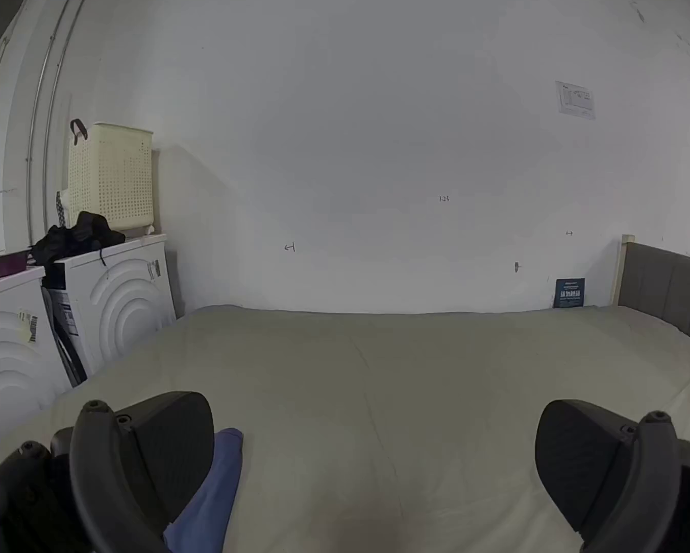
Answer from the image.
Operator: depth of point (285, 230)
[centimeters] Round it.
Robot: around 122 cm
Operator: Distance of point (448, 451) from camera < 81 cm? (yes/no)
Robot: yes
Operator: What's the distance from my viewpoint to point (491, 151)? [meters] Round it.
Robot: around 1.01 m
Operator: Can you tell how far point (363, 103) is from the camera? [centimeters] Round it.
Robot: around 104 cm
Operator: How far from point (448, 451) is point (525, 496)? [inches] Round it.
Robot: around 7 in
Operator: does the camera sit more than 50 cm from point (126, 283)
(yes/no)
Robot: yes
